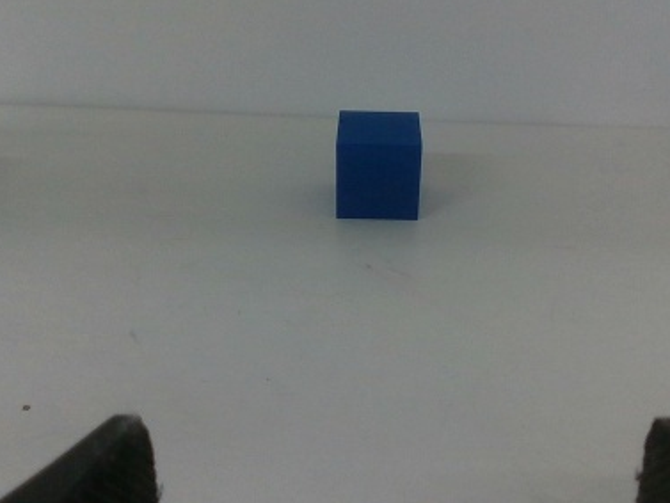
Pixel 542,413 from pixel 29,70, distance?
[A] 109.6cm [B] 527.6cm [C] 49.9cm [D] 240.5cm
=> C
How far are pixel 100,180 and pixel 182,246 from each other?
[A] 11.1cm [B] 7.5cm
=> A
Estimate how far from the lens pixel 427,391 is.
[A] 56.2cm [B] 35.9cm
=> B
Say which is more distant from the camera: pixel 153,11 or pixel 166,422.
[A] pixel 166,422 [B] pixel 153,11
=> B
